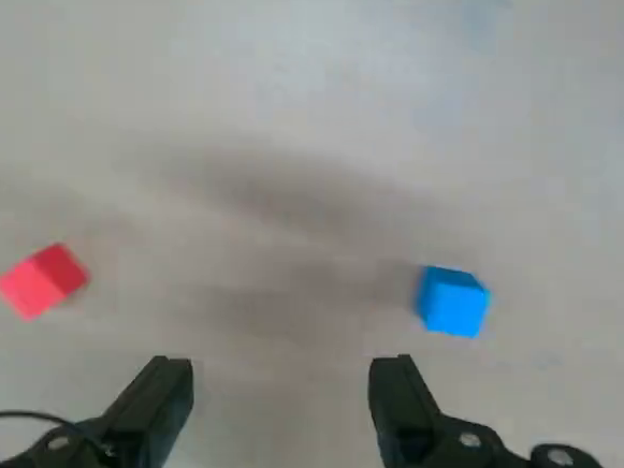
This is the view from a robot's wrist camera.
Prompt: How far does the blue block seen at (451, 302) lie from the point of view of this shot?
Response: approx. 0.276 meters

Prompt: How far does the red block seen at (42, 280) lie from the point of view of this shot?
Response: approx. 0.269 meters

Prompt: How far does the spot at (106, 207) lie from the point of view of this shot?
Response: approx. 0.291 meters

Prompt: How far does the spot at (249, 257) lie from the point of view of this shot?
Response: approx. 0.301 meters

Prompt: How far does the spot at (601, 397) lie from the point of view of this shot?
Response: approx. 0.334 meters

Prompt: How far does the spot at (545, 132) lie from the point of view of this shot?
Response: approx. 0.275 meters

